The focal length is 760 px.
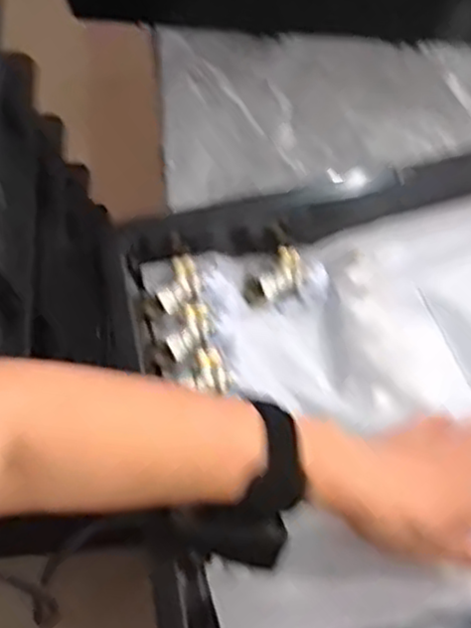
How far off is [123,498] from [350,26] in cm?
48.7

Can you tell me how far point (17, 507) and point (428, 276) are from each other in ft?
1.116

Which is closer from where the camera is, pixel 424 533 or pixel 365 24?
pixel 424 533

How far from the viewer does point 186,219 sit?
557 mm

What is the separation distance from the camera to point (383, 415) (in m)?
0.521

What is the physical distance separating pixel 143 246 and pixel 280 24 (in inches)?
11.00

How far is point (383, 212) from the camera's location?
1.859 ft

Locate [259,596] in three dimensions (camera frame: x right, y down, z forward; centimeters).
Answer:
(1.5, 17.5, 48.1)

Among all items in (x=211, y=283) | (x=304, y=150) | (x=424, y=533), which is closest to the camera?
(x=424, y=533)

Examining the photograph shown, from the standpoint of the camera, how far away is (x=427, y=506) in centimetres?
41.3

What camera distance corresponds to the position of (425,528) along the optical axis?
1.356 feet

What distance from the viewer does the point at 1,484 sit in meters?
0.333

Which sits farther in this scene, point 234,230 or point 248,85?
point 248,85

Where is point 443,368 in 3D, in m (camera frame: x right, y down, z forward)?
(0.142, 0.037, 0.522)

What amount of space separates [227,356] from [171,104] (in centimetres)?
27.3

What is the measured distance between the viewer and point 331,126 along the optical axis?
0.655 m

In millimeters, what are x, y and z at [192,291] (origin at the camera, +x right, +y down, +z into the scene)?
(-31, -17, 548)

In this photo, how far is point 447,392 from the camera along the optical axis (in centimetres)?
51.7

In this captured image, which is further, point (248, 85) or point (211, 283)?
point (248, 85)

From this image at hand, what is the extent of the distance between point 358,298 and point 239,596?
8.82 inches

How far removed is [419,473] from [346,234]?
21.3 cm

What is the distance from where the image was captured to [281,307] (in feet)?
1.903

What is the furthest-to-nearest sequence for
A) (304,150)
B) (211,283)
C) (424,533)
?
(304,150) > (211,283) > (424,533)
